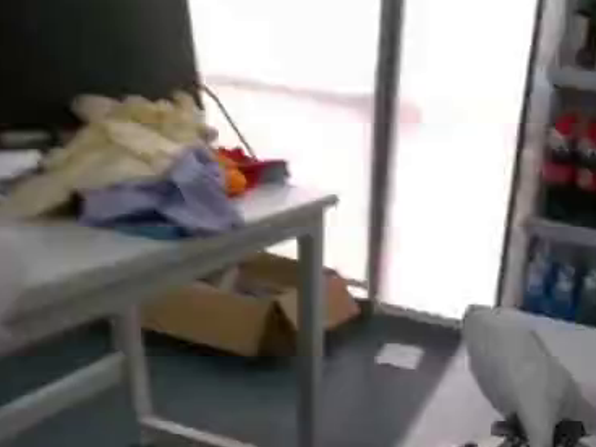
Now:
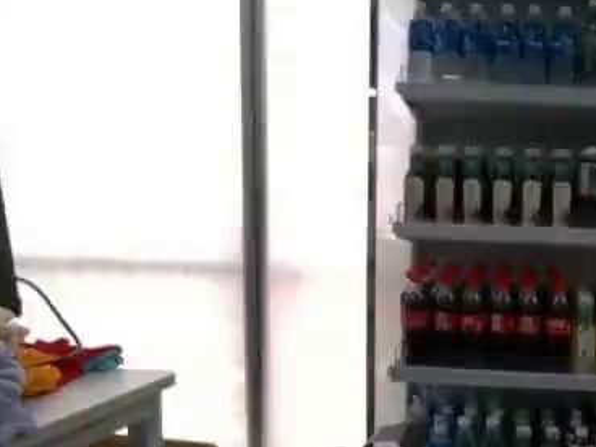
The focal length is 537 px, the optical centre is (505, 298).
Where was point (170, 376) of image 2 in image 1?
[333, 196]
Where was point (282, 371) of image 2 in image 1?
[403, 211]
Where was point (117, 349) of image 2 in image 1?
[284, 164]
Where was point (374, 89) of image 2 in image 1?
out of view
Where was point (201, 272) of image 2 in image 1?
[334, 102]
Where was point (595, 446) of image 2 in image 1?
out of view
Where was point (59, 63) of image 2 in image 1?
out of view
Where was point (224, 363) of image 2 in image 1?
[350, 196]
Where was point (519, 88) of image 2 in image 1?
out of view
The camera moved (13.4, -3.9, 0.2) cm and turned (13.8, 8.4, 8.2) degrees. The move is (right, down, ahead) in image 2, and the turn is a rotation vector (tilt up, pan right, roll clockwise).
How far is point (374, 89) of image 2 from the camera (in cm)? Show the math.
Same point in image 1: out of view, so can't triangulate
Estimated depth ~ 117.3 cm
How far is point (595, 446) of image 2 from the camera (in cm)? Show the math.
Same point in image 1: out of view, so can't triangulate
Estimated depth ~ 132.0 cm
